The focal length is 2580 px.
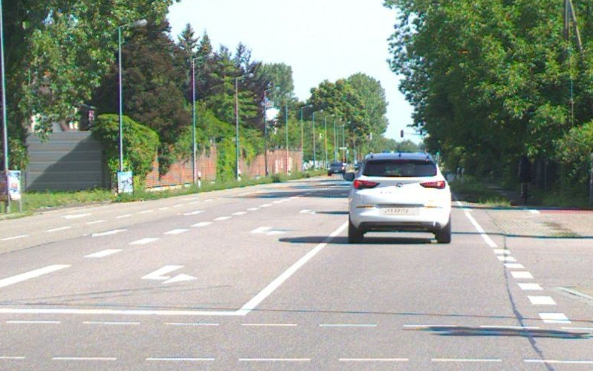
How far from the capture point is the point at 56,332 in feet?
72.5

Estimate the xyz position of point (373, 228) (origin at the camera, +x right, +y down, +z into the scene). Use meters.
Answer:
(1.34, 0.74, 45.17)

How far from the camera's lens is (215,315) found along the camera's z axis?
80.8 feet

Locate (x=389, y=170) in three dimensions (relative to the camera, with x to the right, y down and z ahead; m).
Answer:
(1.61, -0.25, 44.73)

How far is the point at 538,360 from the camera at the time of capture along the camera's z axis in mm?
19302

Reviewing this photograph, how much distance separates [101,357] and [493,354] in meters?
2.99

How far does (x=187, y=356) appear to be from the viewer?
19742 millimetres

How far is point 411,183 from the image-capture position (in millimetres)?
44558

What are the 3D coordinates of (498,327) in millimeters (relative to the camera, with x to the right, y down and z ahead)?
(1809, 1263, 23101)

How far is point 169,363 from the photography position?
746 inches

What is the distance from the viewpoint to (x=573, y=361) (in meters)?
19.3

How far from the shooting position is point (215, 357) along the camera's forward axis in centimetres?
1958

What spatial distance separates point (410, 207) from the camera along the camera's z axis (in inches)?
1761

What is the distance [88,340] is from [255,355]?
6.49 feet
